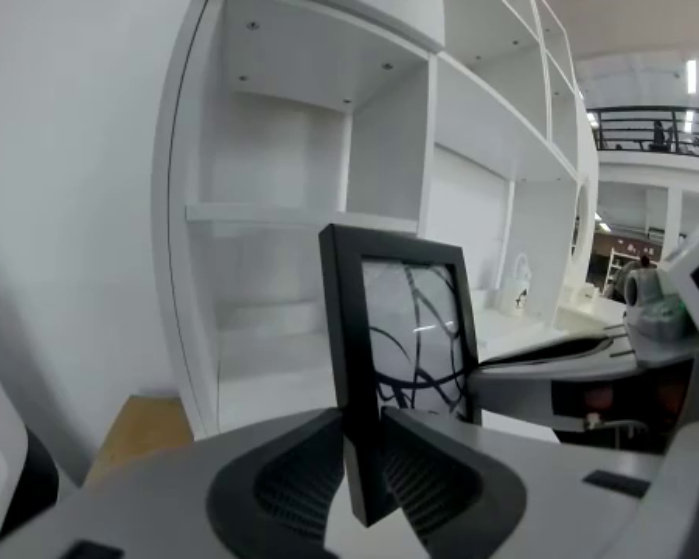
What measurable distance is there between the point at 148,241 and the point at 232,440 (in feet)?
1.448

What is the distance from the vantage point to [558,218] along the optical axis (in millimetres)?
616

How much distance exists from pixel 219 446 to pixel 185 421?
396mm

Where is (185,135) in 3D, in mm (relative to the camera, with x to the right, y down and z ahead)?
(-137, -122, 159)

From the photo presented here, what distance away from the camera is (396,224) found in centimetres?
27.5

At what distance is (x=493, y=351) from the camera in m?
0.487

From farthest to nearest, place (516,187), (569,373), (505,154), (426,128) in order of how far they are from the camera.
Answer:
(516,187), (505,154), (426,128), (569,373)

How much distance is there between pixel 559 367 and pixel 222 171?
1.665 ft

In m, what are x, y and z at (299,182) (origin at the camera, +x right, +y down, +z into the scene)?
(-0.101, -0.195, 0.450)

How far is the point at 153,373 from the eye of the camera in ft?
1.211

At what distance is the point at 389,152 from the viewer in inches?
13.10

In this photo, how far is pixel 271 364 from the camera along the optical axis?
36.5 centimetres

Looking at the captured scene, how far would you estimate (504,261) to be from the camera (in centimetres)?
82.2

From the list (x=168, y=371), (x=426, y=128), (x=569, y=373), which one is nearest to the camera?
(x=569, y=373)

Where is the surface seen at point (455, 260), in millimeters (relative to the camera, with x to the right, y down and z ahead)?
(74, -14, 155)

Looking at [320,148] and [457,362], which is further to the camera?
[320,148]

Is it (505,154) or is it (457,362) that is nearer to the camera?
(457,362)

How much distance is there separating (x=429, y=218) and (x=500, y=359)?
551 millimetres

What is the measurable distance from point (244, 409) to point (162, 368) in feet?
0.882

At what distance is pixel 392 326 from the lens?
0.388 ft

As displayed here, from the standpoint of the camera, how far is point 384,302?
0.390ft

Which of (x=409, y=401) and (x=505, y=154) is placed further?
(x=505, y=154)

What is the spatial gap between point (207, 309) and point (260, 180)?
25.7cm
